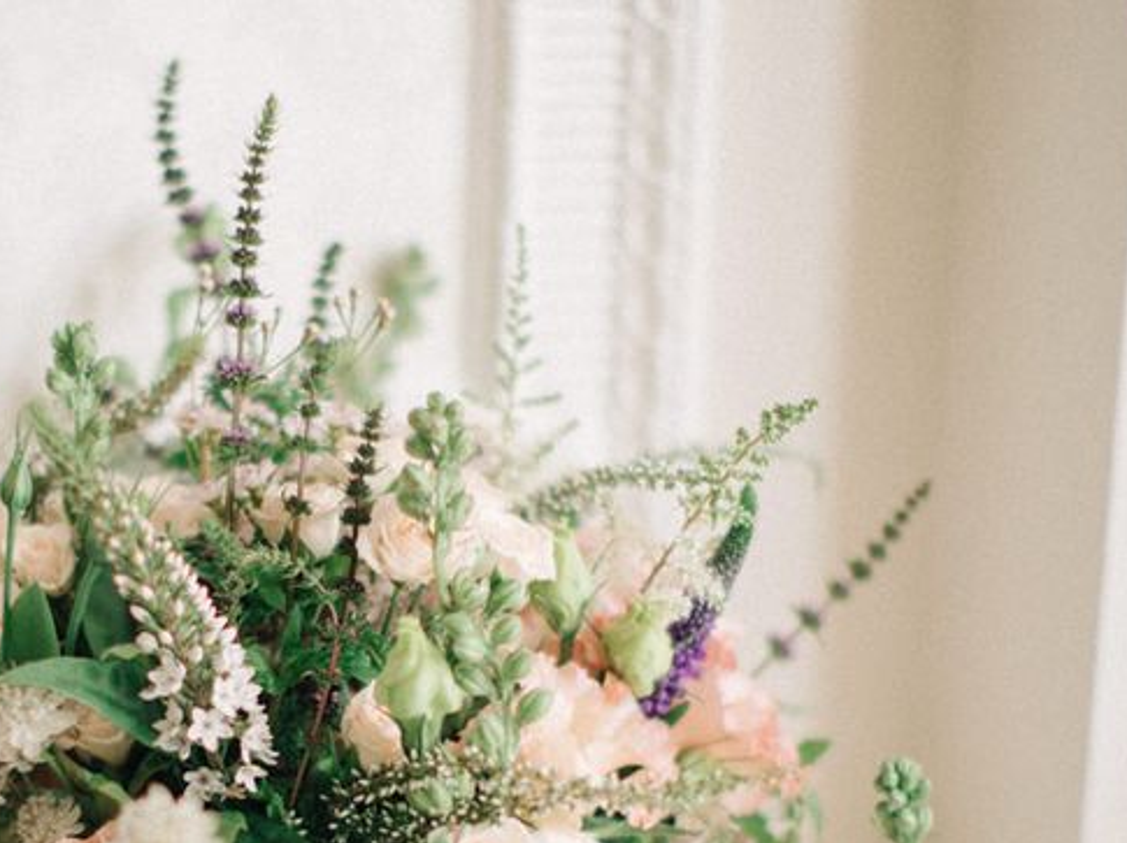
the white blossom cluster located at 191,663 distance from lens: 1.28 m
greater camera distance (the spot at pixel 1030,451, the spot at pixel 261,484): The spot at pixel 1030,451
the spot at pixel 1005,258 observed depth: 1.73 m
